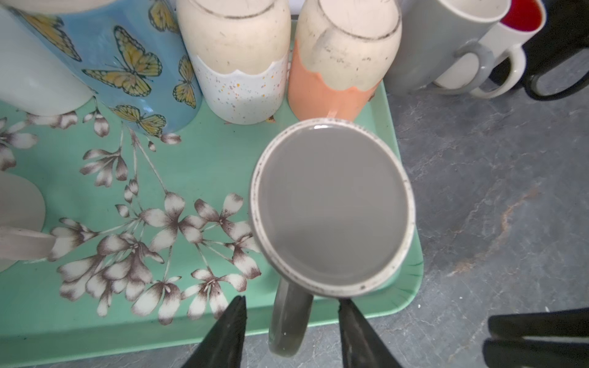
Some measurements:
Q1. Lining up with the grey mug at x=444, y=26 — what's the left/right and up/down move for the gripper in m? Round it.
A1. right 0.13, up 0.12

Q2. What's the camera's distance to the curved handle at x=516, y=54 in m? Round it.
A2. 0.21

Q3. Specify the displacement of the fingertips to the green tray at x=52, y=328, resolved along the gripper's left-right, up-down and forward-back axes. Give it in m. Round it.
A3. left 0.18, down 0.07, forward 0.03

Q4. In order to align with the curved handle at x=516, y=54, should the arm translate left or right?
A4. right

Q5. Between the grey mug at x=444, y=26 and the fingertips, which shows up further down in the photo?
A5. the fingertips

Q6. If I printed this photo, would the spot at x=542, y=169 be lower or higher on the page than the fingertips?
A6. higher

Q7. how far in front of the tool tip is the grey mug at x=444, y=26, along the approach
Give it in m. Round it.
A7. 0.15

